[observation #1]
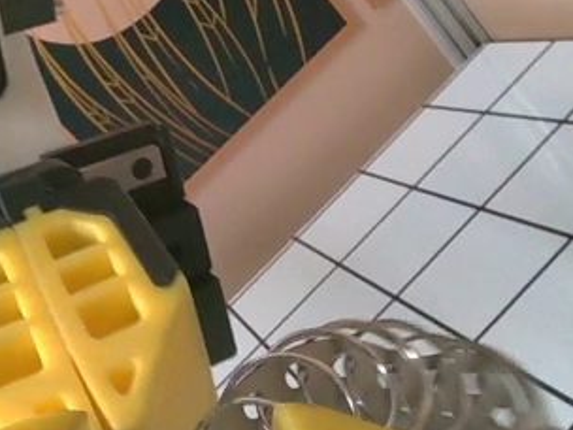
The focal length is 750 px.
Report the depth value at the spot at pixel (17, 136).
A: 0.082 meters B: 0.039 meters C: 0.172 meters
C
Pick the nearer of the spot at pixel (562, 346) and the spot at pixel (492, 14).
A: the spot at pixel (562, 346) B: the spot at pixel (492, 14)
A
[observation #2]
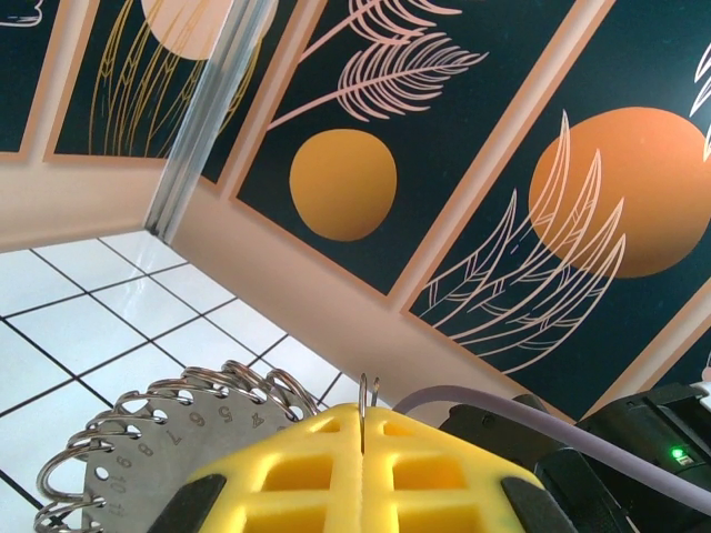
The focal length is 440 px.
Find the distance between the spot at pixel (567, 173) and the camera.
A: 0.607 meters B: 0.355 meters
A
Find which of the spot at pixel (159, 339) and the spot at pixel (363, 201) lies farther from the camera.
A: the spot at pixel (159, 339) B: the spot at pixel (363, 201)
B
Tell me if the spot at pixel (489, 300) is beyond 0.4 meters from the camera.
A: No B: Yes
B
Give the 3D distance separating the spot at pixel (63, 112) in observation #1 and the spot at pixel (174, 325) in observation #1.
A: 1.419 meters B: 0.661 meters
B
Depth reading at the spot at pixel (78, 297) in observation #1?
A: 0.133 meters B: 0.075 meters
A
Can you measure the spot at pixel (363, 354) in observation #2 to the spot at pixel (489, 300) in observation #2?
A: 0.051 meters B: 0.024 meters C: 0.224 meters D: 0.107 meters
C
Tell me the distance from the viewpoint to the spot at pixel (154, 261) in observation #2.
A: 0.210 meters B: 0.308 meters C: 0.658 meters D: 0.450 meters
C
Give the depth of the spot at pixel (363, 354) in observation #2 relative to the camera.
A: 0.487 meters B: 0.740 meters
B
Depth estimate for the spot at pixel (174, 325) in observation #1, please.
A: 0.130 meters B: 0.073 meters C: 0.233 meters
A
